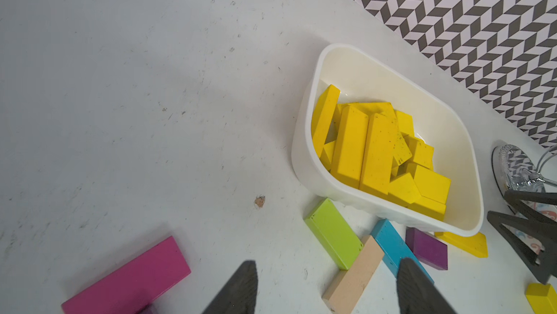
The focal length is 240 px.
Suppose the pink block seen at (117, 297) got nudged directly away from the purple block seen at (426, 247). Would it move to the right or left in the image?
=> Left
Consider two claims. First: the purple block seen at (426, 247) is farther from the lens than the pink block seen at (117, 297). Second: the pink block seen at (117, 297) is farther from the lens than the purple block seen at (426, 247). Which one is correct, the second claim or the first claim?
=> The first claim
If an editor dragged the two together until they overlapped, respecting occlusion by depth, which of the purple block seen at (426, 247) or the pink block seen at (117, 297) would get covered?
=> The purple block
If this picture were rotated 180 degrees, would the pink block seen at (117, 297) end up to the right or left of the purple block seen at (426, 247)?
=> Right
